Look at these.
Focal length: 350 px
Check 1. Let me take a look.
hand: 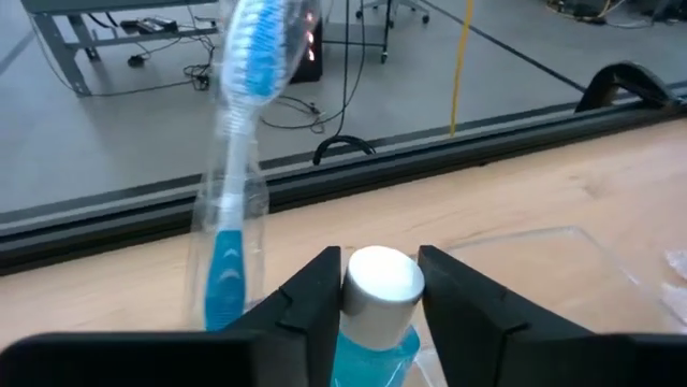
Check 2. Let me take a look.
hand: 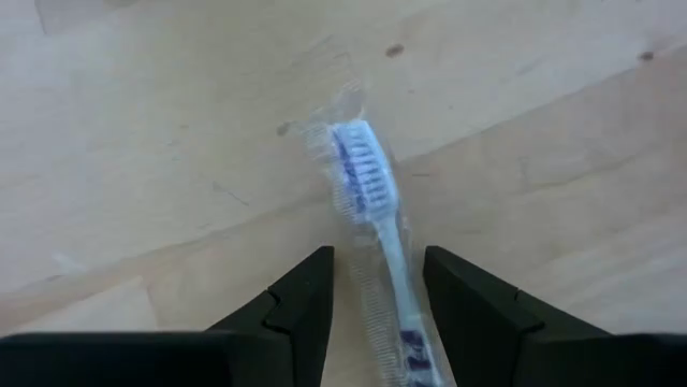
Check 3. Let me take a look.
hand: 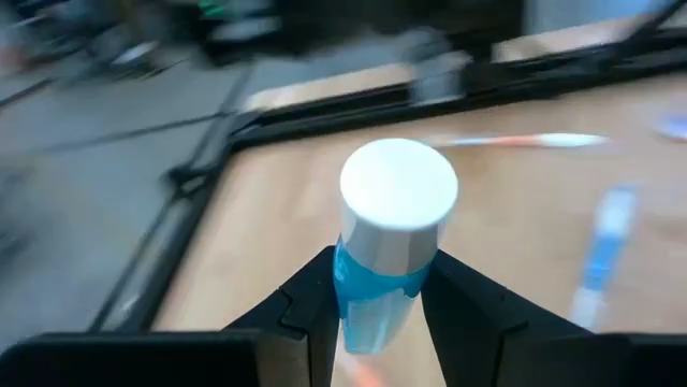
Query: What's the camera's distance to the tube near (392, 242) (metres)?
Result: Around 0.06 m.
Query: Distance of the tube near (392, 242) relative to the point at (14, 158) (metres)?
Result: Around 4.08 m.
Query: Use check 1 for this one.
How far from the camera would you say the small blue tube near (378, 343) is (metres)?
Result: Around 0.10 m.
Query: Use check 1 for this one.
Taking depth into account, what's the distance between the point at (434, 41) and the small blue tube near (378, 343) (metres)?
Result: Around 3.11 m.
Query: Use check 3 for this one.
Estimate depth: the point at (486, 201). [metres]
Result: Around 0.34 m.
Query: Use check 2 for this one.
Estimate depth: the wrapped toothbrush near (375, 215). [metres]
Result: Around 0.10 m.
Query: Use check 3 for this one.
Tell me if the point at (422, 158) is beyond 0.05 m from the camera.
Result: Yes.
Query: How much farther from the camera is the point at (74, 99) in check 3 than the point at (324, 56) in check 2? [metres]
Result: 3.55 m.
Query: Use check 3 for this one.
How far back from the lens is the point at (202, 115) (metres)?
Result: Around 2.61 m.
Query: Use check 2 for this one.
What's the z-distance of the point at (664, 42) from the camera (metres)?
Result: Around 0.11 m.
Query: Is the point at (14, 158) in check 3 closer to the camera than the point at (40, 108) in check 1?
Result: No.
